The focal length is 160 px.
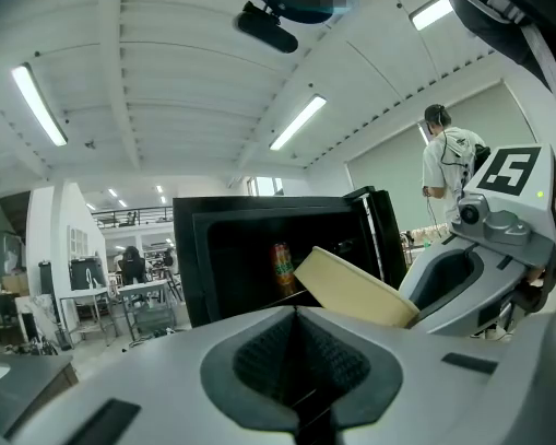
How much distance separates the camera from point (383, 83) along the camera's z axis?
173.0 centimetres

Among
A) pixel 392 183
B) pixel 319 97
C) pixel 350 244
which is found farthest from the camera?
pixel 392 183

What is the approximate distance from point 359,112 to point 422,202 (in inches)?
79.14

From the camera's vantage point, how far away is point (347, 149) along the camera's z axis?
3235mm

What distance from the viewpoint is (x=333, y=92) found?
198.4 cm

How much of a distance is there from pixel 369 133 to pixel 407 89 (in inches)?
44.49

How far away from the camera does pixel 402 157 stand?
8.117 feet

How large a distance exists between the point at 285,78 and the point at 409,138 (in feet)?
7.870

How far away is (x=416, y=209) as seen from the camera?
95.55 inches

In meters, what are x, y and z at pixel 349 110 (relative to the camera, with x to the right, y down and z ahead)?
(1.196, -1.969, 2.395)

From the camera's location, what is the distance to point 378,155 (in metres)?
2.836

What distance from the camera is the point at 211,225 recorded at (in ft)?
0.762

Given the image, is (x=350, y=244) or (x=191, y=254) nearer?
(x=191, y=254)

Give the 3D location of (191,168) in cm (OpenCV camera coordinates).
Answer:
(-183.2, -112.6, 323.5)

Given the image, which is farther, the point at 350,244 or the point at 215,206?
the point at 350,244

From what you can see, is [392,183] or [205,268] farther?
[392,183]

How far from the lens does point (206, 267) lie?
0.211m

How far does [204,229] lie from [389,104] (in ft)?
11.566

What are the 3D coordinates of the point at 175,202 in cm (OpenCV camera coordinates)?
(-14.3, -2.8, 21.3)

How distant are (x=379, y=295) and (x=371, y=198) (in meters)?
0.356

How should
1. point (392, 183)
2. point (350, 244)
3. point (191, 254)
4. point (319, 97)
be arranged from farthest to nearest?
point (392, 183), point (319, 97), point (350, 244), point (191, 254)

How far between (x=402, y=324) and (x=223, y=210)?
9.84 inches

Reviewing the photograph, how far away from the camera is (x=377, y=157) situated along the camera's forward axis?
285.8 cm
